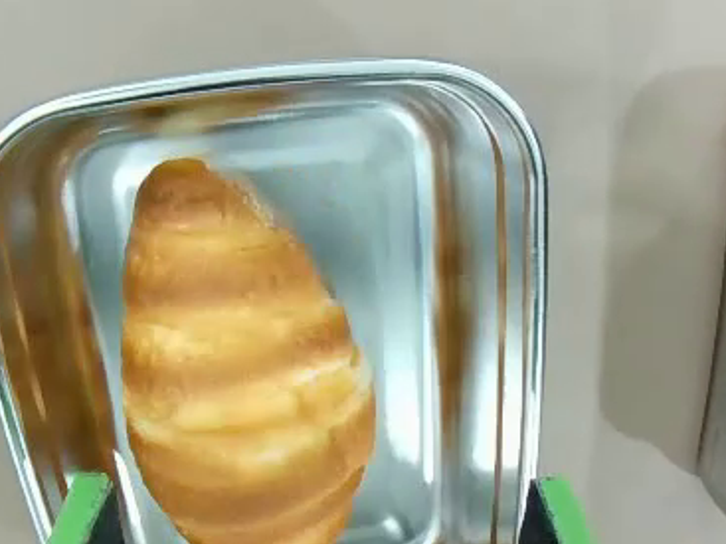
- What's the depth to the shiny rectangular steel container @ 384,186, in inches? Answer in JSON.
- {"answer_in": 8.0}
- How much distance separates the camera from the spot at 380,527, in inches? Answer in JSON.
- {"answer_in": 9.3}
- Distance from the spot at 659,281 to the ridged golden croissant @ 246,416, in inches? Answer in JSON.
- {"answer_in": 6.0}
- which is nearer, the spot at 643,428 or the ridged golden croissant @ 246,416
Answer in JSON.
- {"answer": "ridged golden croissant @ 246,416"}
